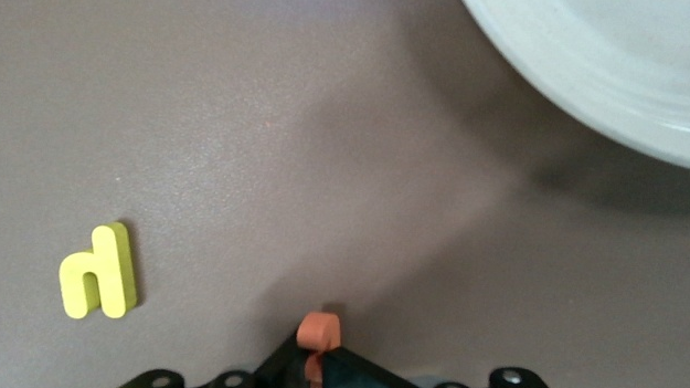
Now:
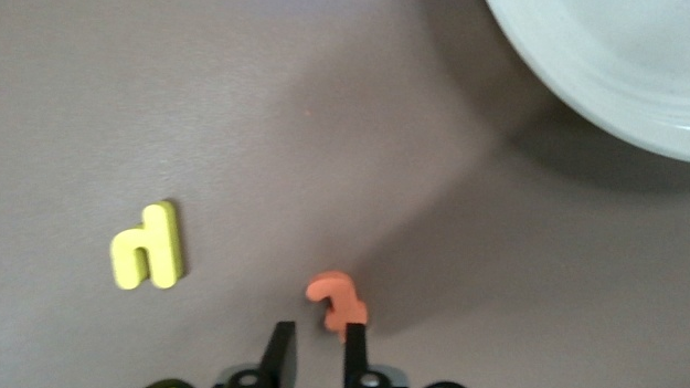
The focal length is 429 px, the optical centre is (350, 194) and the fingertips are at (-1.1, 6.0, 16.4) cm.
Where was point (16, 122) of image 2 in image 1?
out of view
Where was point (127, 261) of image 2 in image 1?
[75, 287]
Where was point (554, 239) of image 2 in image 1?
[561, 272]
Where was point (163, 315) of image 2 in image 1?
[116, 348]
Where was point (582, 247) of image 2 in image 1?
[594, 280]
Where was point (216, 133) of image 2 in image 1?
[179, 149]
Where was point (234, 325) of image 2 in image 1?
[195, 361]
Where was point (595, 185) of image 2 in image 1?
[607, 207]
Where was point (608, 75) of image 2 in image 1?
[615, 75]
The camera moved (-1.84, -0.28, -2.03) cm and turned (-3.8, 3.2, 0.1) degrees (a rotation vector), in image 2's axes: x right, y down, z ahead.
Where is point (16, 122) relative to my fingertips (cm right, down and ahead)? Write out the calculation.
Same point in image 1: out of view, so can't triangulate
Depth by eye: about 16.1 cm
Right of the camera: about -12.7 cm
Down from the camera: about -2.7 cm
From the fingertips = (right, down, depth) - fingertips = (-12.7, -2.7, 16.1) - (-1.1, 6.0, 16.4) = (-11.6, -8.7, -0.3) cm
Would closing now pinch that exact spot? no
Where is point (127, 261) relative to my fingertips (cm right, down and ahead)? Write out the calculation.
Same point in image 1: (75, 287)
Lens distortion: small
With the camera's turn undone = (75, 287) rotated by (3.8, -3.2, -0.1) degrees = (44, 261)
Disparity in x = 44 - 127 = -83 px
Pixels from centre = 44 - 350 = -306 px
Depth = (focal length * move right - pixels from centre * move ahead) / disparity = (429 * (-1.84) - (-306) * (-2.03)) / (-83) = (-789.36 - 621.18) / (-83) = -1410.54 / (-83) = 17.0 cm
Right of the camera = (x - centre x) * depth / focal length = (127 - 350) * 17.0 / 429 = -8.8 cm
Down from the camera = (y - centre y) * depth / focal length = (261 - 194) * 17.0 / 429 = 2.7 cm
From the fingertips = (right, down, depth) - fingertips = (-8.8, 2.7, 17.0) - (-1.1, 6.0, 16.4) = (-7.7, -3.3, 0.6) cm
Would closing now pinch that exact spot? no
